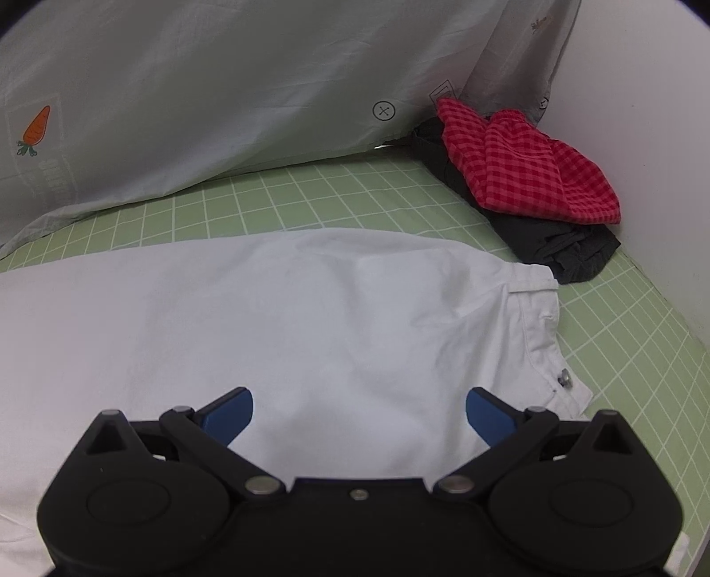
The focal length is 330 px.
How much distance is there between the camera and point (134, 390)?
0.572 feet

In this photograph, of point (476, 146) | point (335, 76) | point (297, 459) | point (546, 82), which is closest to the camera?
point (297, 459)

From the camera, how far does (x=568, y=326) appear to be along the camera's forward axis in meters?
0.282

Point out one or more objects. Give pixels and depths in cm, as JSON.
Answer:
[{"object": "metal button", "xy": [565, 378], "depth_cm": 21.9}, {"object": "grey carrot-print sheet", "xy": [222, 98], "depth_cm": 28.6}]

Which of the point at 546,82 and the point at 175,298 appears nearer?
the point at 175,298

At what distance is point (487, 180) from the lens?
325 mm

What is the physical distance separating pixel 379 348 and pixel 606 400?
0.703 feet

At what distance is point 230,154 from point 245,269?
177mm

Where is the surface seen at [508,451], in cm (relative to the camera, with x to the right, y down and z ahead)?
(3.4, 3.3, 6.7)

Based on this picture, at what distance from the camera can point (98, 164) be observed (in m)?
0.269

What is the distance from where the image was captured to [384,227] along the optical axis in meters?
0.339

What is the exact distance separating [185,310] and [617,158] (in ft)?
1.925

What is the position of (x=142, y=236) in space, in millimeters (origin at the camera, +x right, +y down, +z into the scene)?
(-232, -76, 291)

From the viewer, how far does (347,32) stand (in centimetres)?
27.0

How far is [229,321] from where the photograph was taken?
22.5 centimetres

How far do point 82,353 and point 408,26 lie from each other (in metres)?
0.457

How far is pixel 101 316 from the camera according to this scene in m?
0.217

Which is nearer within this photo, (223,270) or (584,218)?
(223,270)
